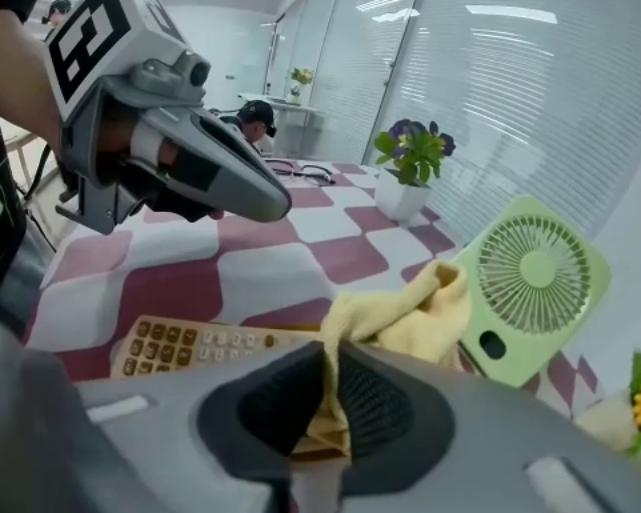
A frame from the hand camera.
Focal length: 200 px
Assess if point (193, 140) is at a larger distance from the camera than point (257, 140). (Y/N)

N

Depth check: is point (168, 139) in front of point (415, 87) from the camera's point of view? (Y/N)

Y

So is point (256, 155) further from the camera than 0.06 m, would you say? (Y/N)

Y

From this vantage point, how far off is point (489, 131)? No need to be exact. Answer in a sentence.

Seen from the camera, point (489, 131) lies at a depth of 0.48 m.

